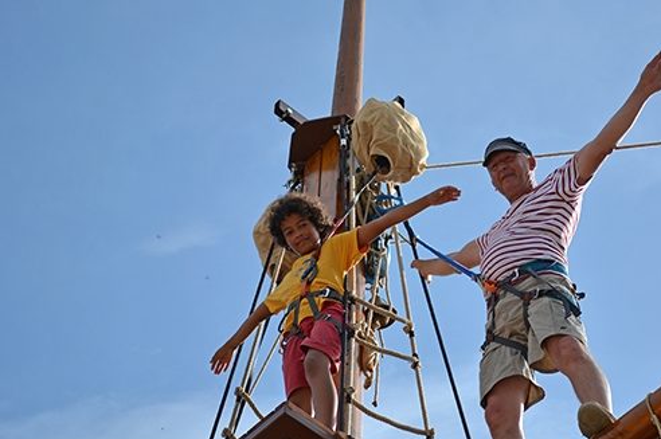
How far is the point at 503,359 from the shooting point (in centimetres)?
371

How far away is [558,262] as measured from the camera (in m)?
3.90

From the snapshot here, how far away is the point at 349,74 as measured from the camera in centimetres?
758

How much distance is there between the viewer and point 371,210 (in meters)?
6.15

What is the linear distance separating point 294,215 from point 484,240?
1104mm

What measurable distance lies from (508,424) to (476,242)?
1067 millimetres

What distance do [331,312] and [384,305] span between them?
1272mm

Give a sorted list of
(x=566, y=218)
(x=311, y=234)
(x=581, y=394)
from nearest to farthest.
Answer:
(x=581, y=394)
(x=566, y=218)
(x=311, y=234)

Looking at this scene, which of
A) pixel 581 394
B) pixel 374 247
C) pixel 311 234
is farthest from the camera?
pixel 374 247

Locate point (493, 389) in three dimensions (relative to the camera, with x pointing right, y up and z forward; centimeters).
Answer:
(56, -59, 368)

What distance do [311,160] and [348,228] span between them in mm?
1200

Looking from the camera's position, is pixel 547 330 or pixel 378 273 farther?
pixel 378 273

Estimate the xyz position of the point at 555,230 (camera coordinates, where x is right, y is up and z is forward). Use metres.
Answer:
(0.84, -0.04, 3.98)

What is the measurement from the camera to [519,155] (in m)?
4.30

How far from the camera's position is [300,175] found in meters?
6.85

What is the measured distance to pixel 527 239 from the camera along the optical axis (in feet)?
13.0

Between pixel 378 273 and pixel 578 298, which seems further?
pixel 378 273

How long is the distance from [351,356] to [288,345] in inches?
10.6

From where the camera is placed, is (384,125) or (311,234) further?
(384,125)

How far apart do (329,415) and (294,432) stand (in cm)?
57

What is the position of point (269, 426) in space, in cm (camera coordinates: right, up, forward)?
(-20, -67, 347)

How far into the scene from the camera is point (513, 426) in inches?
140

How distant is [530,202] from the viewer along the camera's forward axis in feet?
13.4
